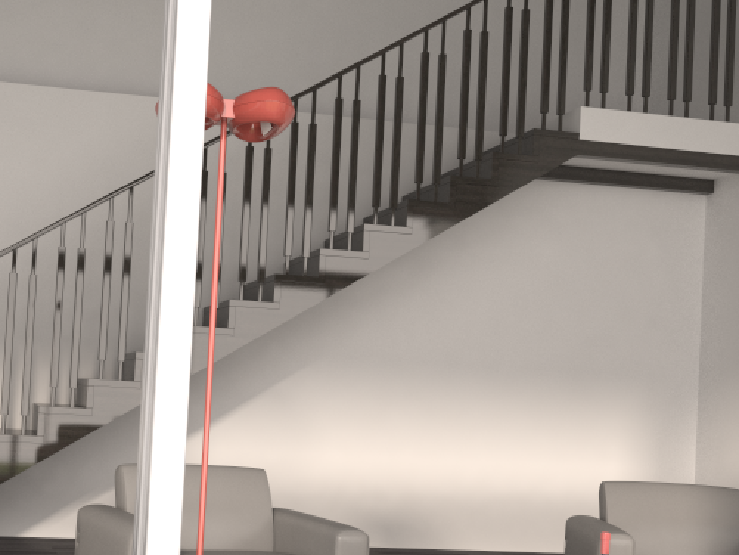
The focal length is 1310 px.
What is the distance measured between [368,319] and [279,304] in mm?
1318

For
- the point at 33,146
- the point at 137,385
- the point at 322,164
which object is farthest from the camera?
the point at 322,164

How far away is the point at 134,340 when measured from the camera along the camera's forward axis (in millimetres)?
8715

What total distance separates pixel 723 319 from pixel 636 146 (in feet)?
5.42

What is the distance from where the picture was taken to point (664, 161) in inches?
347

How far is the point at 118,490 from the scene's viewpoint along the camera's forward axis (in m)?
5.23

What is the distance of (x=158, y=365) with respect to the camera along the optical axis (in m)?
2.06

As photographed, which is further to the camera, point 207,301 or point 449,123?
point 449,123

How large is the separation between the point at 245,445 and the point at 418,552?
1.39m

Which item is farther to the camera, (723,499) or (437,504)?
(437,504)

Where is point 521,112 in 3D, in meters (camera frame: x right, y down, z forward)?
(0.97, -1.05, 8.55)

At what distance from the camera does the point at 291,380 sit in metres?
9.00

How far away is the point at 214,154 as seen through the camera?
897 centimetres

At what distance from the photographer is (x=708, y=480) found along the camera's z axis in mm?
9630

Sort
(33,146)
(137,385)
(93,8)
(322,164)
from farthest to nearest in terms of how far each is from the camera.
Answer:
(93,8) > (322,164) > (33,146) > (137,385)

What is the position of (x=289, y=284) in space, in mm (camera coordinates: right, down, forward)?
(-492, 42, 8040)

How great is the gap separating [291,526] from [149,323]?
10.6 feet

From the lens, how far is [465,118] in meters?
8.44

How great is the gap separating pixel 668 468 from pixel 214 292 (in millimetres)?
7091

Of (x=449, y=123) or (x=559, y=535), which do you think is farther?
(x=449, y=123)

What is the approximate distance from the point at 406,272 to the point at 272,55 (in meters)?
2.15

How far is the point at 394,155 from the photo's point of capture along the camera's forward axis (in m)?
8.29

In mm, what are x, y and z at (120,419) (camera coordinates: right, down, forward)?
(-1672, 954, 8647)
